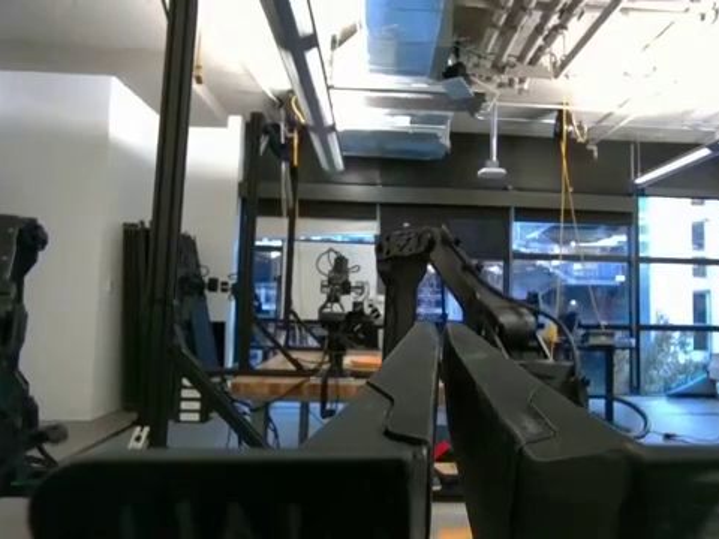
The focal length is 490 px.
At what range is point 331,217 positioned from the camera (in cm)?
477.8

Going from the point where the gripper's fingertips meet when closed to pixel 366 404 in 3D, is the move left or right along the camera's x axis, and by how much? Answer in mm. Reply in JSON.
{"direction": "left", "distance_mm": 19}

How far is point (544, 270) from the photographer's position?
15.036 ft

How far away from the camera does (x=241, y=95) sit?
418.3 cm

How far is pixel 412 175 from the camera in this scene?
4.76 metres

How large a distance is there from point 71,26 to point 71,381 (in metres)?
2.61

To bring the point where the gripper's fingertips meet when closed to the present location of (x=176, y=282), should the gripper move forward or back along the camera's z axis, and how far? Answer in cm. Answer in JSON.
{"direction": "forward", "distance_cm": 69.4}

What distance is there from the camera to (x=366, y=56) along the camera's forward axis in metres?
3.44

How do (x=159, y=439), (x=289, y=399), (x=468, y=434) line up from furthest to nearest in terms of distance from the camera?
(x=289, y=399)
(x=159, y=439)
(x=468, y=434)

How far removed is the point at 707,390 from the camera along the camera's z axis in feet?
14.39

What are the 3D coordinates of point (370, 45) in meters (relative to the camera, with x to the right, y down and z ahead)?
(0.081, -1.518, 3.304)

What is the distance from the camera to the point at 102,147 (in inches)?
154.75

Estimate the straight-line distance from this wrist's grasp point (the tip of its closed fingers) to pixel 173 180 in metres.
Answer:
0.80

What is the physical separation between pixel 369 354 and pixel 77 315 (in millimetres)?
2747

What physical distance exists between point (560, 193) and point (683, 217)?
124.4cm

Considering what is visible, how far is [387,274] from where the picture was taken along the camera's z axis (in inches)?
29.82

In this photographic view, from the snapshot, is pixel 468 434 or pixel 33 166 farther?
pixel 33 166

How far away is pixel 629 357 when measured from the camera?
4452mm

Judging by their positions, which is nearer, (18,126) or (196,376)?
(196,376)

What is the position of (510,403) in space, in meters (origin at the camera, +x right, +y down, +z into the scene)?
(0.021, 0.019, 0.067)

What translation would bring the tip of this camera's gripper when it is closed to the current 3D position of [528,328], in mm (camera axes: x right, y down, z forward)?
(178, 51, 454)

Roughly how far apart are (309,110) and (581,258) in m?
2.87

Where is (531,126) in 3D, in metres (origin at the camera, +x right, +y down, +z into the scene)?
(1.635, -1.365, 4.524)

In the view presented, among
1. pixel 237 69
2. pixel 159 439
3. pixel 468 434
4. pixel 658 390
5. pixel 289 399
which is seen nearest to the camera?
pixel 468 434

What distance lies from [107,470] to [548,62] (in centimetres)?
409.0

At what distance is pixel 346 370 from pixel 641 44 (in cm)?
313.7

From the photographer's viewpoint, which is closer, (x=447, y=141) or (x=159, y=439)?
(x=159, y=439)
